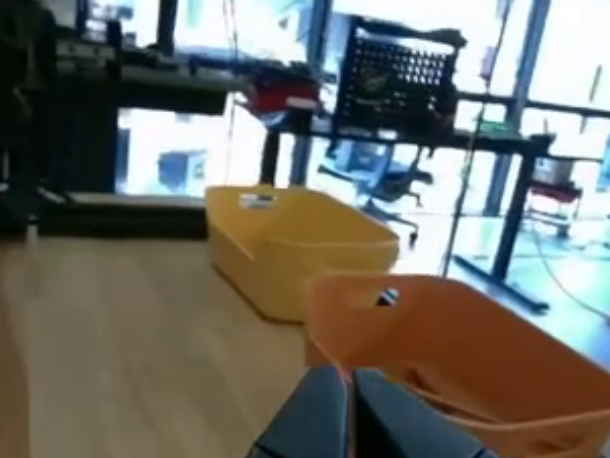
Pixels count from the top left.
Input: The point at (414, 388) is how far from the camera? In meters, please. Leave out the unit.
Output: 0.49
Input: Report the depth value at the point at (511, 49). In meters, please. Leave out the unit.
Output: 4.37
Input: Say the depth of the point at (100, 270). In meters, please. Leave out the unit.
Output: 0.64
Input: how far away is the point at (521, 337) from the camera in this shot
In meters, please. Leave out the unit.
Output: 0.45
